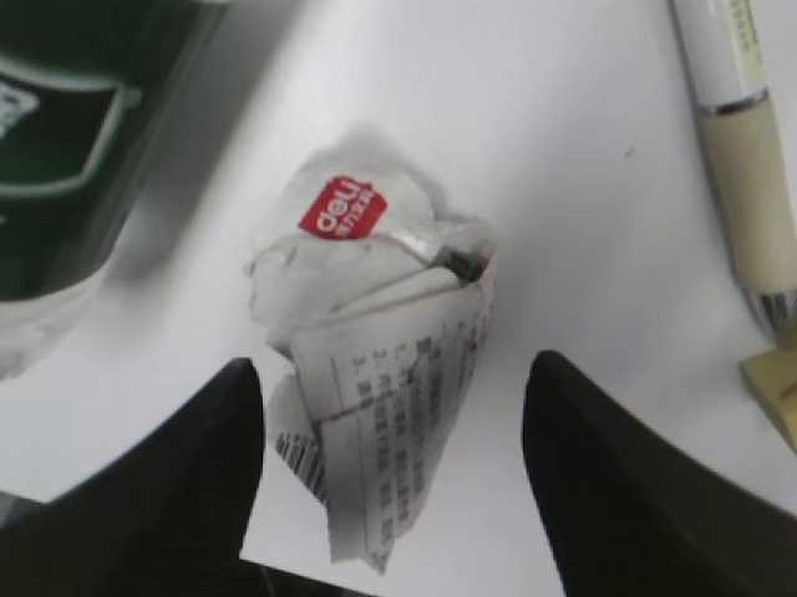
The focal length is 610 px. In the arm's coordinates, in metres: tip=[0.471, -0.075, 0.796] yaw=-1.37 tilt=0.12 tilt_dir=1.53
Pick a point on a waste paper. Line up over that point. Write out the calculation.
Waste paper: pixel (374, 361)
Going straight down, the gripper lands at: (395, 403)
Error right in the picture ~ -0.003 m
Error up in the picture ~ 0.014 m
Picture right, in the arm's axes = (cos(yaw), sin(yaw)) = (cos(-1.37), sin(-1.37)) = (0.199, -0.980)
Picture up, in the arm's axes = (-sin(yaw), cos(yaw)) = (0.980, 0.199)
Move = error right * picture right + error up * picture up = -0.003 * (0.199, -0.980) + 0.014 * (0.980, 0.199) = (0.013, 0.006) m
New position = tip + move = (0.471, -0.075) + (0.013, 0.006) = (0.484, -0.069) m
Length of the move = sqrt(0.013**2 + 0.006**2) = 0.014 m
Lined up already (within 0.02 m)? 0.014 < 0.02, so yes
